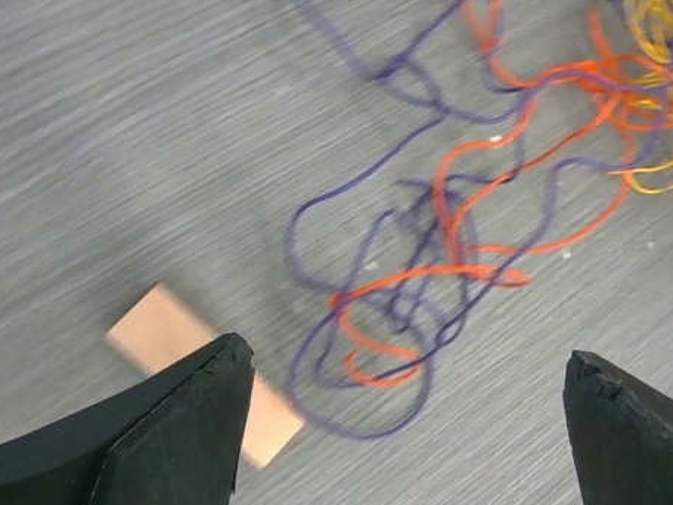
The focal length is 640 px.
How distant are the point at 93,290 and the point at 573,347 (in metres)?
0.207

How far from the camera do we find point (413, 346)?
0.271 meters

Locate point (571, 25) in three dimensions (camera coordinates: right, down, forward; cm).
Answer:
(11.1, -10.7, 29.2)

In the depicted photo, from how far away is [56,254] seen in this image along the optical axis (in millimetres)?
240

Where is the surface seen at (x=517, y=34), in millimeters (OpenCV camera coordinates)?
(82, -99, 285)

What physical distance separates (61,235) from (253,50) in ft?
0.325

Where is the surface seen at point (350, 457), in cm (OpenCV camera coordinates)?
(0.6, 8.5, 26.3)

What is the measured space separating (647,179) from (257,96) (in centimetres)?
19.1

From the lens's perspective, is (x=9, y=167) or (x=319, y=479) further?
(x=319, y=479)

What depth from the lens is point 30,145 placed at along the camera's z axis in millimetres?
239

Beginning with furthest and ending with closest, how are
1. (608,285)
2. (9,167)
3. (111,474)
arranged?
(608,285), (9,167), (111,474)

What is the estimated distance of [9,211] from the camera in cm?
23.7

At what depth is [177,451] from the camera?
4.20 inches

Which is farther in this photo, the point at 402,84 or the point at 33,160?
the point at 402,84

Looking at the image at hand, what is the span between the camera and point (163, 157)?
0.817 feet

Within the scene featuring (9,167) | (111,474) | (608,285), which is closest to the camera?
(111,474)

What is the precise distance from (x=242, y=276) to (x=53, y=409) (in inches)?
3.18

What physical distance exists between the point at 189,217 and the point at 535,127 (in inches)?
6.17

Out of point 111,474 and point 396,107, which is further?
point 396,107

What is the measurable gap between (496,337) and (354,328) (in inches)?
2.61

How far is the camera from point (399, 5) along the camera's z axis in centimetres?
27.2

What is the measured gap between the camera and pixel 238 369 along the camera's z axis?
0.465 feet

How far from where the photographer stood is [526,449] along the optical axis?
28.2 centimetres
